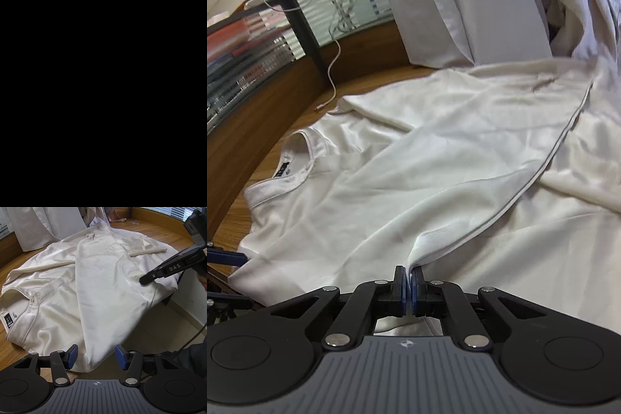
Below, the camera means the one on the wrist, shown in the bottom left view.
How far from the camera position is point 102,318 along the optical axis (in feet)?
0.67

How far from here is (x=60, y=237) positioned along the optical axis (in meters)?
0.43

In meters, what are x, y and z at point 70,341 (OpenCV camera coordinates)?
(-0.052, 0.050, 0.183)

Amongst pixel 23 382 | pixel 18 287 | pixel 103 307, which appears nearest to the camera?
pixel 23 382

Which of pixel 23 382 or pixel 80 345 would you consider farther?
pixel 80 345

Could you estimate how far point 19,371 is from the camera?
2.22 inches

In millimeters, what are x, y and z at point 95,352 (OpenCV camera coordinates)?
(-11, 58, 160)

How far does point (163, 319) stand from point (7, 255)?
1290mm

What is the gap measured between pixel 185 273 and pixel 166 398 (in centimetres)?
112.8

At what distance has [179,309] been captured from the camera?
1.07m

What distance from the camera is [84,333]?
0.18 meters

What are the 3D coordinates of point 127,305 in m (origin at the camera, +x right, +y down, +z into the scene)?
(0.045, -0.009, 0.222)

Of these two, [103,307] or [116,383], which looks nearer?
[116,383]

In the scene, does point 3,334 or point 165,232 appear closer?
point 3,334

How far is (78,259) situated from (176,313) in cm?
117.2

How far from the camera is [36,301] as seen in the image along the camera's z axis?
0.23 meters

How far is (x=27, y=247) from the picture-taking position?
15.92 inches

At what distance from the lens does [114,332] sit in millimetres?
185

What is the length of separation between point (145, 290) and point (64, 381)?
237mm

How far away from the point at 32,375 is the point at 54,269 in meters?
0.31

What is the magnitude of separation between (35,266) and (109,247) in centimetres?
25.4

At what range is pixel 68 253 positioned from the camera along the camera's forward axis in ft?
1.17

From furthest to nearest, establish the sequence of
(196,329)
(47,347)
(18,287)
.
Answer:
1. (196,329)
2. (18,287)
3. (47,347)
